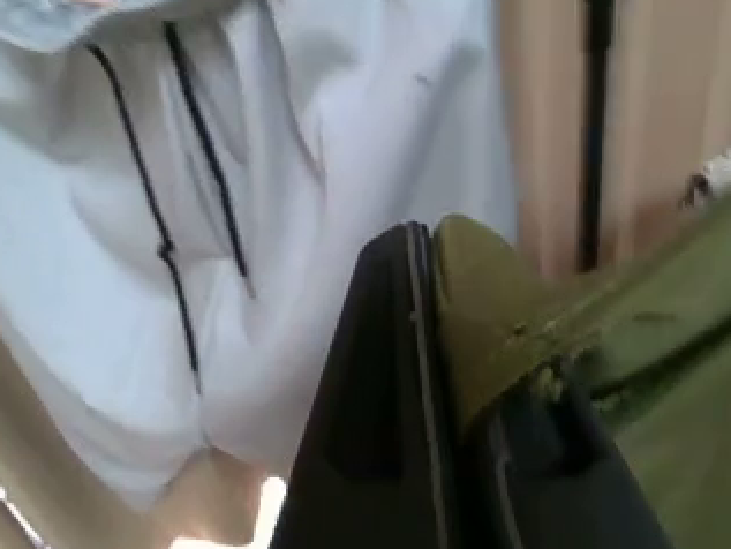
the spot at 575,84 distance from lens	802 mm
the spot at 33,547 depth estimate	752 mm
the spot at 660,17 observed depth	813 mm
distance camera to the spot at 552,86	794 mm
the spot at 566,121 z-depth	825 mm
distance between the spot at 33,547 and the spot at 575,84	741 mm
